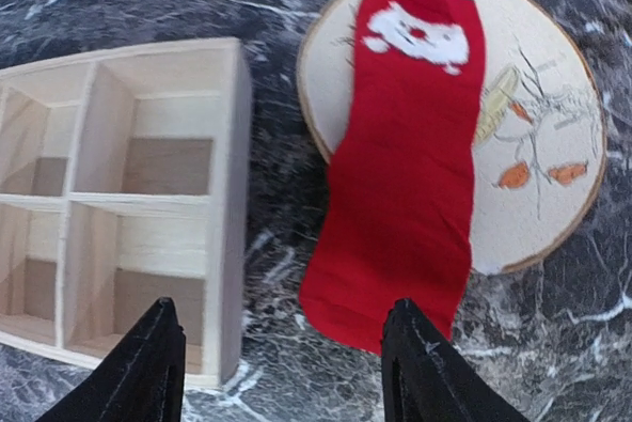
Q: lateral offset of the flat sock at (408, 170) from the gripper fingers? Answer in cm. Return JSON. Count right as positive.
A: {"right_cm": 6.1}
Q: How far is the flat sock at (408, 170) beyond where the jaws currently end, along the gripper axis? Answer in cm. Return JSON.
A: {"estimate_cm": 10.0}
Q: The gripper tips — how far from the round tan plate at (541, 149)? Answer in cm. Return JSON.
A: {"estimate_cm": 20.2}
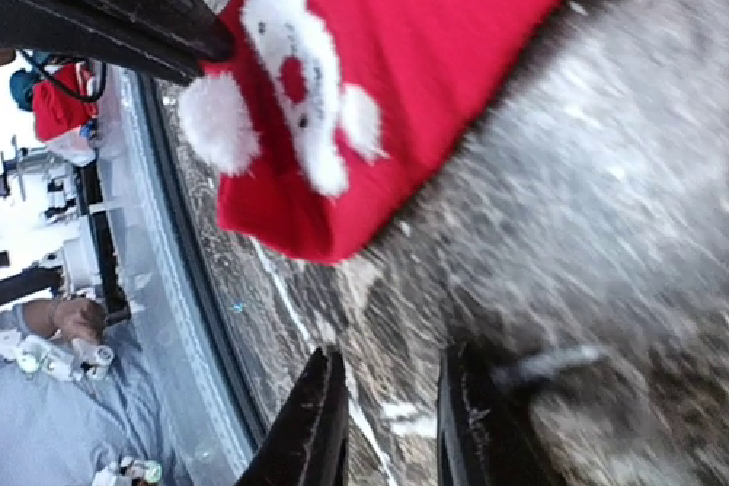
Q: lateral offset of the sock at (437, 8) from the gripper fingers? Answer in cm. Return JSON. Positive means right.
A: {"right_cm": 0.5}
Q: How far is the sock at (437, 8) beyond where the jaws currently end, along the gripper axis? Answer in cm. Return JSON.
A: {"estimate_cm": 2.4}
